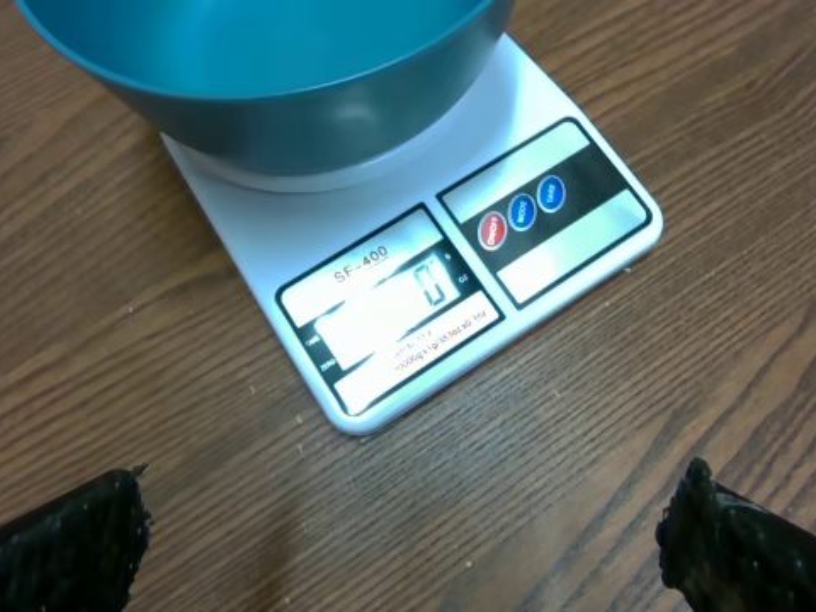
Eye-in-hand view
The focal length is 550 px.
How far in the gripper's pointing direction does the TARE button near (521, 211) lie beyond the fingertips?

About 14.0 centimetres along the axis.

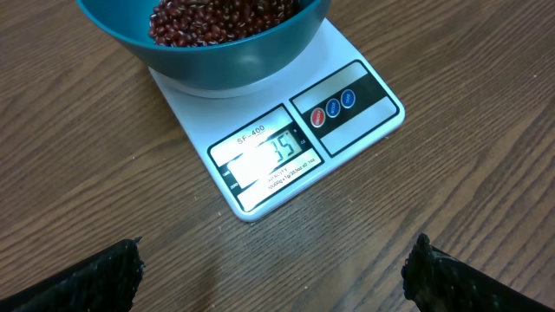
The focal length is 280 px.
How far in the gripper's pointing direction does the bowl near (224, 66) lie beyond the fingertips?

About 8.7 centimetres along the axis.

